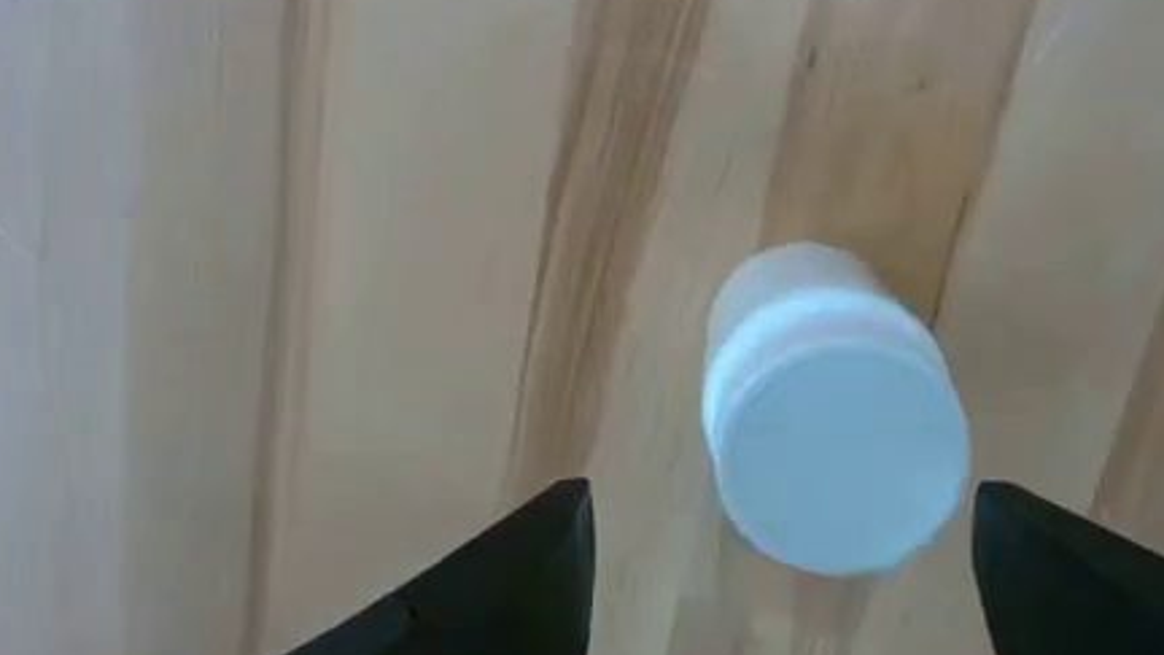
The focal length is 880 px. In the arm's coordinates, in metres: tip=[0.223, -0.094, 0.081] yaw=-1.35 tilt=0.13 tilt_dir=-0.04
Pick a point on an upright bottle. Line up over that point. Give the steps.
Upright bottle: at (833, 416)
Going straight down, the gripper lands at: (771, 459)
Error right in the image ≈ 0.010 m
Error up in the image ≈ 0.007 m
Image right, in the arm's axes = (cos(yaw), sin(yaw)) = (cos(-1.35), sin(-1.35)) = (0.219, -0.976)
Image up, in the arm's axes = (-sin(yaw), cos(yaw)) = (0.976, 0.219)
Move = error right × image right + error up × image up = 0.010 × (0.219, -0.976) + 0.007 × (0.976, 0.219) = (0.009, -0.008) m
Target = tip + move = (0.223, -0.094) + (0.009, -0.008) = (0.232, -0.102) m
Length of the move = √(0.009² + (-0.008)²) = 0.012 m
Lined up before moving (within 0.02 m)? 0.012 < 0.02, so yes
